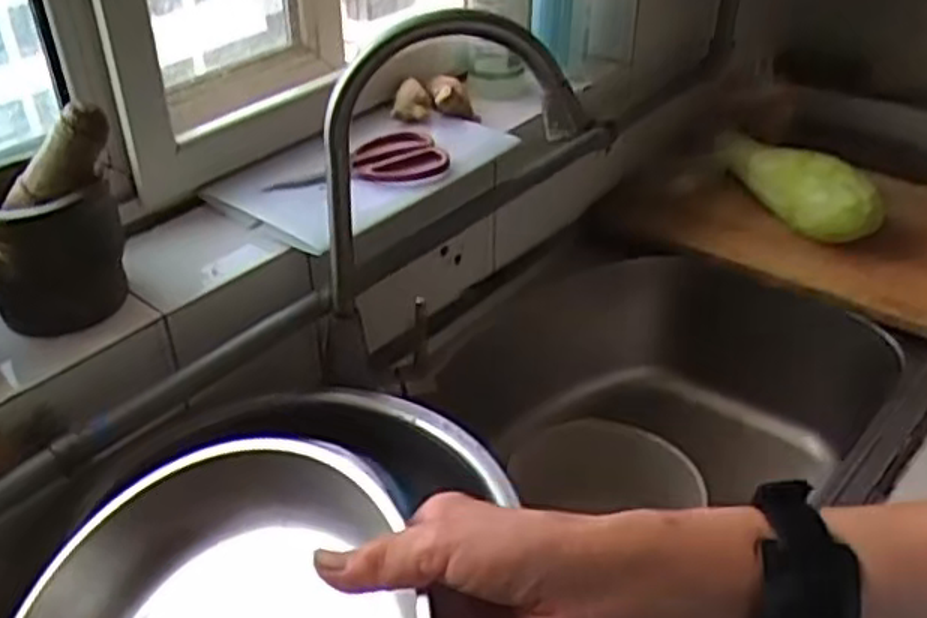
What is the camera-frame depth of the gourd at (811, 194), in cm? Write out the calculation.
Edges: (717, 145), (880, 227)
Physical size parallel to the image plane: about 19.8 cm
Size in the image = sqrt((880 - 717)^2 + (227 - 145)^2) = 182 px
Focal length: about 890 px
Depth = focal length * physical size / size in the image = 890 * 19.8 / 182 = 96.8 cm
